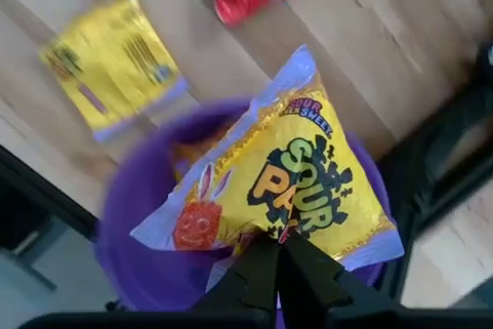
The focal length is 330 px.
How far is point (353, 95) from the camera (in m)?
0.260
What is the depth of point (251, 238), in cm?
9.7
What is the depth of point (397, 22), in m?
0.243
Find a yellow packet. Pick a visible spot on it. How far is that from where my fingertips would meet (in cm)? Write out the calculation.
Where the fingertips would meet: pixel (280, 241), depth ≈ 10.9 cm
Yellow packet: pixel (111, 63), depth ≈ 22.7 cm
Forward = object depth − fingertip depth = 22.7 − 10.9 = 11.8 cm
Right of the fingertips ≈ -10.5 cm
Down from the fingertips ≈ -10.2 cm
Total distance = √(forward² + right² + down²) = √(11.8² + (-10.5)² + (-10.2)²) = 18.8 cm
